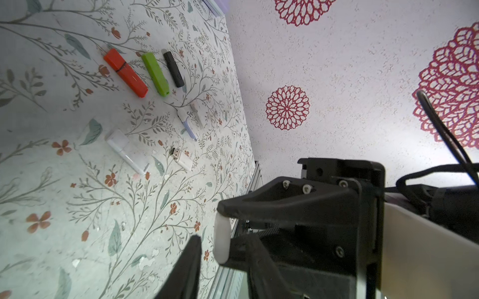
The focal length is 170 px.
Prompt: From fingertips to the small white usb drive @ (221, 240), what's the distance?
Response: 0.6 centimeters

